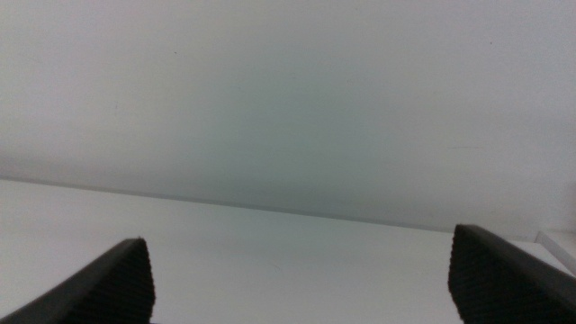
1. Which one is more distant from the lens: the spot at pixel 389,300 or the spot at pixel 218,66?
the spot at pixel 218,66
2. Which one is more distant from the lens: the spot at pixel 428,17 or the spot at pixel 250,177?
the spot at pixel 250,177
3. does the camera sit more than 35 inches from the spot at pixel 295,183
no
